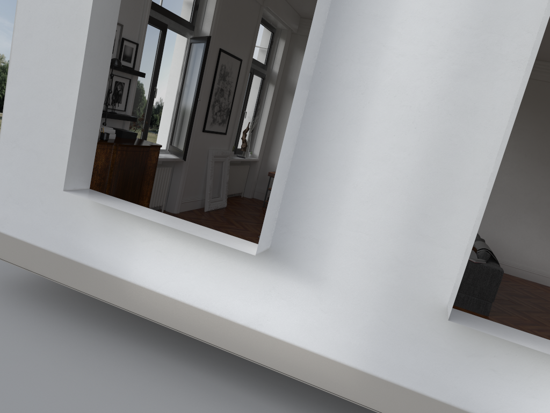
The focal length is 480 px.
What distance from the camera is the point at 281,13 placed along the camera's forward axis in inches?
353

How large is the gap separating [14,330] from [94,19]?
2583 millimetres

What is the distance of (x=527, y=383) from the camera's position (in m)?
3.04

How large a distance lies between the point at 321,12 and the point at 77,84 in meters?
2.09

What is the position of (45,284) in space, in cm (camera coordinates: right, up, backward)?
(-238, -70, -495)

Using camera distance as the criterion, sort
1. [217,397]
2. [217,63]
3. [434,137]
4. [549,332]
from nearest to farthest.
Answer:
1. [434,137]
2. [217,397]
3. [549,332]
4. [217,63]

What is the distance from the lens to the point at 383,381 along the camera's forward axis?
3.34 metres

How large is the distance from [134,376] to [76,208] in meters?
1.47

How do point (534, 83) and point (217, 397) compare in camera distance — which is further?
point (534, 83)

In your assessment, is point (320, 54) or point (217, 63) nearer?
point (320, 54)

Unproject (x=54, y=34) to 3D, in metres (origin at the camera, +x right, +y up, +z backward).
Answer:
(-1.80, 1.49, -3.89)

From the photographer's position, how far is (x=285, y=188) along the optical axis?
341 cm

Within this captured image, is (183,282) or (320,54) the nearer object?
(320,54)

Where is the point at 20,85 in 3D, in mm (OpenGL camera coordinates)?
(-2167, 1116, -4058)

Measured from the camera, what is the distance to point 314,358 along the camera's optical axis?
349 centimetres

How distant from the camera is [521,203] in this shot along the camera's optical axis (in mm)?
9143

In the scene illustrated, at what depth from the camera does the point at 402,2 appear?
3030mm

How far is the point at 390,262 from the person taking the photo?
3.23 meters

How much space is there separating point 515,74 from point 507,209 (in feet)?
23.3

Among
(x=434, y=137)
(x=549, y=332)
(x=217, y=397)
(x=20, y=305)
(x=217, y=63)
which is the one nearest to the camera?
(x=434, y=137)

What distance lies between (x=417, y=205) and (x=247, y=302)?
143 centimetres

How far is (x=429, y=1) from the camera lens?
298 centimetres

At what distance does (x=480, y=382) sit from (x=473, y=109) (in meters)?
1.77
